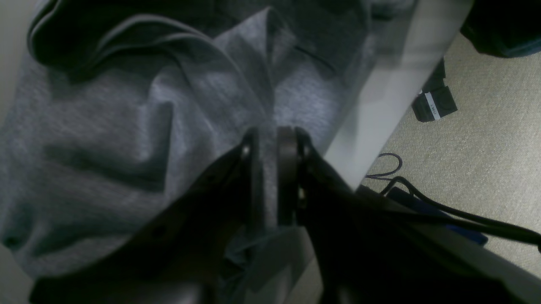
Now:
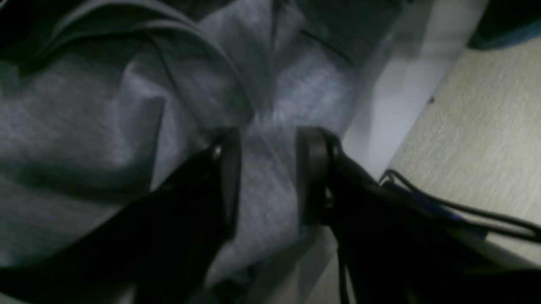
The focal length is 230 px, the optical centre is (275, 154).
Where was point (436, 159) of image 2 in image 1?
[460, 170]
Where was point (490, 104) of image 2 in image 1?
[517, 113]
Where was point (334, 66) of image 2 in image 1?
[321, 77]
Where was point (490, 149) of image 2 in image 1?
[519, 160]
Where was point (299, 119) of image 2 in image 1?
[294, 123]
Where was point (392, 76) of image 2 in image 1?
[376, 85]
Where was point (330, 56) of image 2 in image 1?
[318, 69]
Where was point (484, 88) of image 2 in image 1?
[510, 96]
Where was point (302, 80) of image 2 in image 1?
[293, 90]
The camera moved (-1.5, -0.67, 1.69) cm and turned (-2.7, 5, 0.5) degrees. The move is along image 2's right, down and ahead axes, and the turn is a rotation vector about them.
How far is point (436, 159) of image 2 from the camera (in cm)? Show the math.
Match in image 1: (460, 170)
Lens distortion: small
With the camera's turn undone = (460, 170) rotated by (2.7, -5, -0.5) degrees = (429, 157)
Disparity in x = 429 − 436 = -7 px, too small to triangulate
Depth by eye ≈ 86.2 cm
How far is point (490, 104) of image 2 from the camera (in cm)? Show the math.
Match in image 1: (517, 113)
Lens distortion: too large to triangulate
Depth by eye ≈ 82.8 cm
